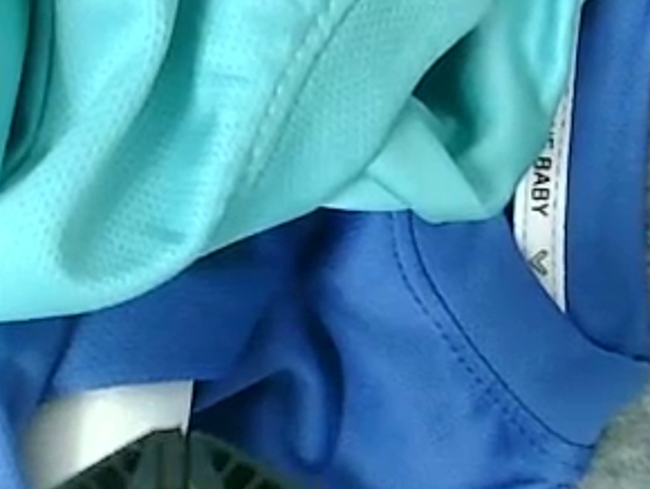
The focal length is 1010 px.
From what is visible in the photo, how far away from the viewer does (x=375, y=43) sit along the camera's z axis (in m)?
0.160

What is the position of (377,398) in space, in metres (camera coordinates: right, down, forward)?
(0.011, 0.033, 0.220)

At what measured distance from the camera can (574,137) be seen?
0.720 feet

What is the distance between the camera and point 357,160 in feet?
0.535

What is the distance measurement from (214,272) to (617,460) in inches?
3.76

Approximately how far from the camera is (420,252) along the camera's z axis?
8.58 inches

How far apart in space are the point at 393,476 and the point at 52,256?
0.106 metres

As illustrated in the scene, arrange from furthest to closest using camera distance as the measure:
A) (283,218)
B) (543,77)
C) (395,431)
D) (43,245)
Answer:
(395,431) > (543,77) > (283,218) > (43,245)

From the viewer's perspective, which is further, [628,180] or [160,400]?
[628,180]

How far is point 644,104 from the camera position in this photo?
21.8cm

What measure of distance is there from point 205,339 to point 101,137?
5.0cm

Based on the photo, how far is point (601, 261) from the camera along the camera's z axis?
216 mm

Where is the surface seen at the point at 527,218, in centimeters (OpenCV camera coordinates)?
(4.3, -0.5, 21.9)

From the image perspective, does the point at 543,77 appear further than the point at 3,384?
Yes

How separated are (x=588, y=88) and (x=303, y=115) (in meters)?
0.089

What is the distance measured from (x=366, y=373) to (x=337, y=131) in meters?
0.077

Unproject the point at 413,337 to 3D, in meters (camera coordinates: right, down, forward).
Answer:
(0.019, 0.020, 0.219)

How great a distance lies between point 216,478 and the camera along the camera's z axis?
0.383 ft

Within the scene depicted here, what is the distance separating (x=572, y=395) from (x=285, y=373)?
5.8 cm

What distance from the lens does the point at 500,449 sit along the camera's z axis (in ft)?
0.693

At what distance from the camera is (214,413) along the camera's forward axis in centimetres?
21.5

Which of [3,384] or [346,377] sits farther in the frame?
[346,377]

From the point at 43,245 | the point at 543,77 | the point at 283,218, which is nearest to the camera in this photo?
the point at 43,245
